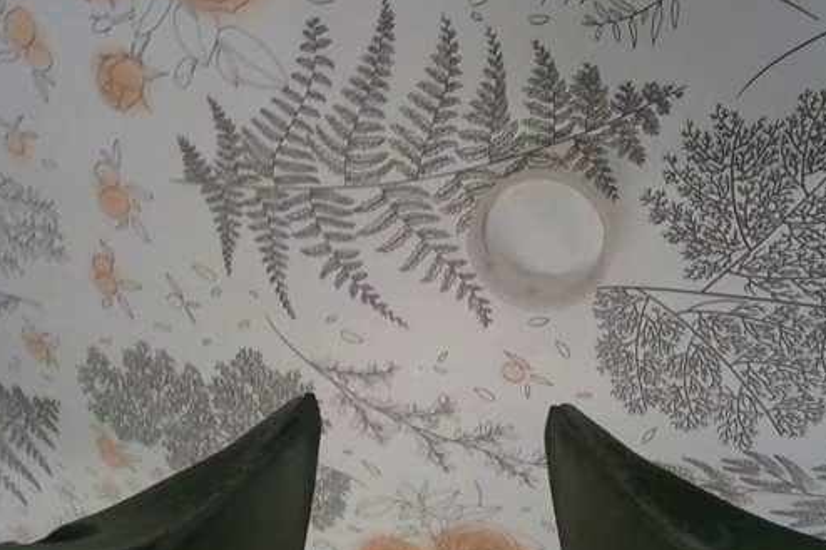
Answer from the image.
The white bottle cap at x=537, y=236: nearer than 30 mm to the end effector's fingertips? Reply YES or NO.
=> NO
